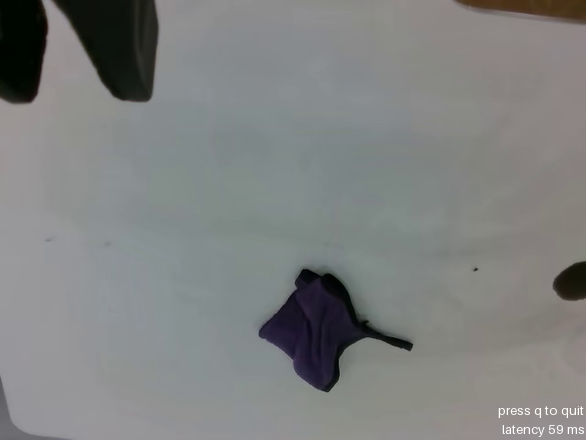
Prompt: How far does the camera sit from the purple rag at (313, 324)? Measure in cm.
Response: 58.5

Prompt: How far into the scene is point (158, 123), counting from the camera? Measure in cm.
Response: 49.1

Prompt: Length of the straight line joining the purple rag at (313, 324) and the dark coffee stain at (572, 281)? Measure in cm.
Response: 26.4

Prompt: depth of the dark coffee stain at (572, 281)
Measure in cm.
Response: 56.4

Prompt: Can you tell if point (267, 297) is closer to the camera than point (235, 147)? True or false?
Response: false

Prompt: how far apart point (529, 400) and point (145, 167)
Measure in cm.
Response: 50.3

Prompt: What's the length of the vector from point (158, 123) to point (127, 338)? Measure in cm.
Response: 26.4

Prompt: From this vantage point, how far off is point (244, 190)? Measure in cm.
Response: 52.2

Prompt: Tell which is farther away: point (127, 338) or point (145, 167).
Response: point (127, 338)

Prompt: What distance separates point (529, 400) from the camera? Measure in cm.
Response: 65.1

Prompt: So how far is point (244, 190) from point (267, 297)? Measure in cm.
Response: 13.0

